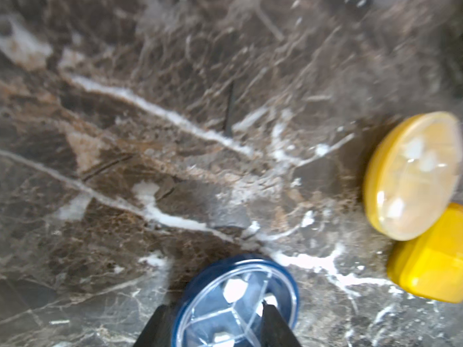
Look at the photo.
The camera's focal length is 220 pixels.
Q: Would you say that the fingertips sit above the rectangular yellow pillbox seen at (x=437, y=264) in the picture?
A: No.
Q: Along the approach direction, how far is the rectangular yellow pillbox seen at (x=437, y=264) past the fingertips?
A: 6.1 centimeters.
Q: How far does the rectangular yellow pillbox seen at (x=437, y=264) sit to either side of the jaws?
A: Right 16.4 centimeters.
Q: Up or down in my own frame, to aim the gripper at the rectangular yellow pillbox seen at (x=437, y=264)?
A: Down.
